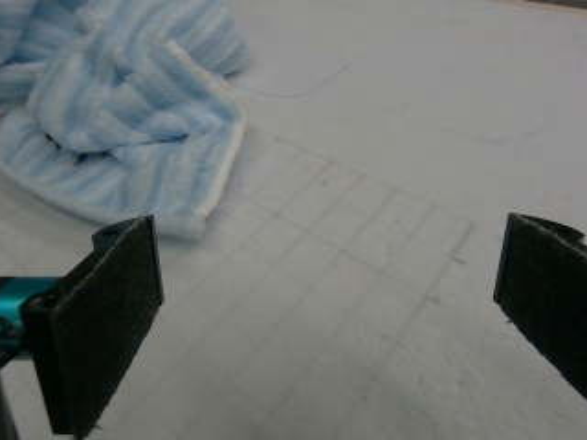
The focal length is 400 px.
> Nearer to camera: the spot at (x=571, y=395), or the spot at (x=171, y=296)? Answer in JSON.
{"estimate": "spot at (x=571, y=395)"}
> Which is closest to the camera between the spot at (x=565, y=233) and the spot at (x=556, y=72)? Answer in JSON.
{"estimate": "spot at (x=565, y=233)"}
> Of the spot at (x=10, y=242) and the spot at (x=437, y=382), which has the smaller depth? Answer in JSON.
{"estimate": "spot at (x=437, y=382)"}
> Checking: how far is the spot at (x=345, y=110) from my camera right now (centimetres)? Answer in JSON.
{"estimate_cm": 25.1}
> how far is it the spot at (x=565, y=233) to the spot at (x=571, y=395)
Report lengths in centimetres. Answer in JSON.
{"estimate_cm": 8.2}
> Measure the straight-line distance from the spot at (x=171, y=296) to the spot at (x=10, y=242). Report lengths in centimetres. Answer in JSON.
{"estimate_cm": 9.5}
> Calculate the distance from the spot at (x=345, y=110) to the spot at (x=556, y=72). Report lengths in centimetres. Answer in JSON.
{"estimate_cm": 14.6}
